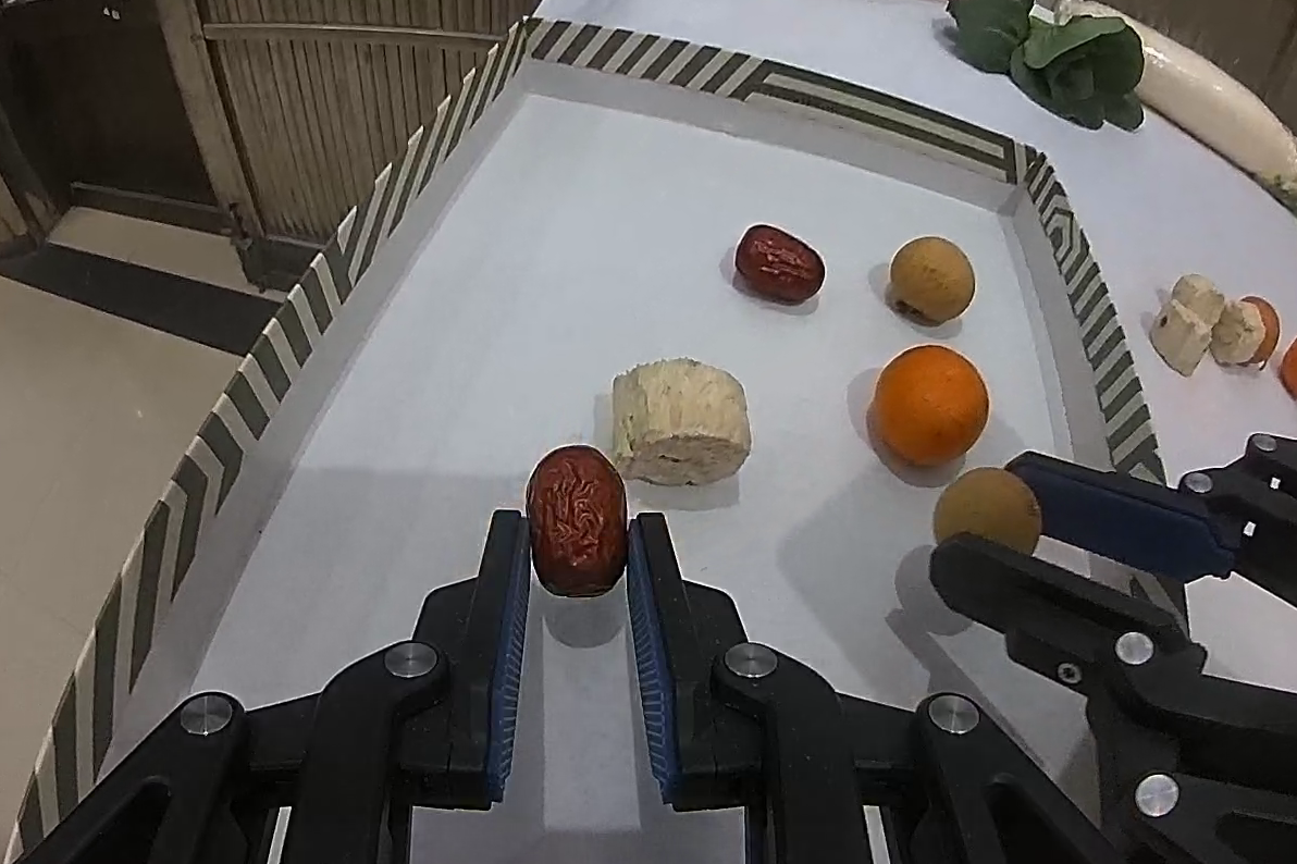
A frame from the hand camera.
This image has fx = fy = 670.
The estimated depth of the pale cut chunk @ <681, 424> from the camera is 137mm.
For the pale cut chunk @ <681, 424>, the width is 29mm.
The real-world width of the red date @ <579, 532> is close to 17mm.
